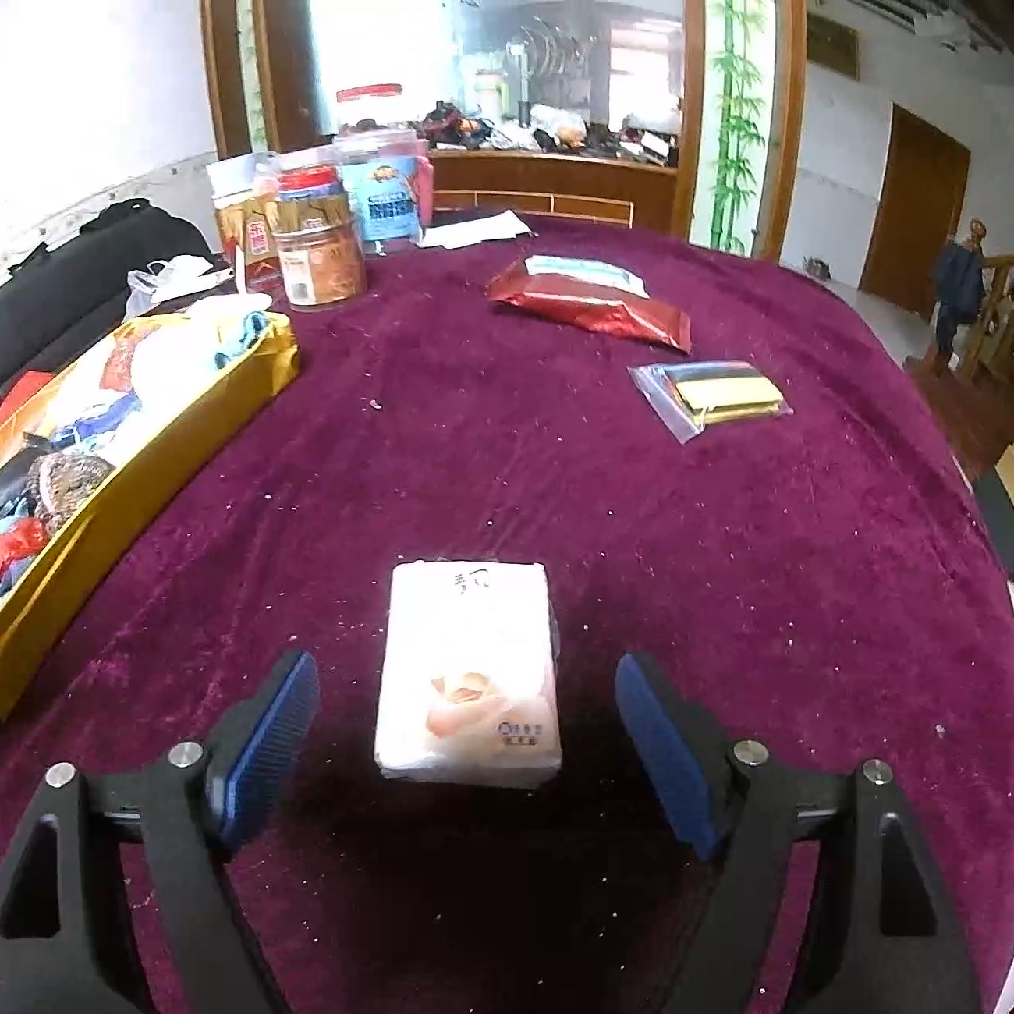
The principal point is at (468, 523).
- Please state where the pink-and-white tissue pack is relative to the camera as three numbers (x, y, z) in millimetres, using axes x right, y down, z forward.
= 1, 44, 142
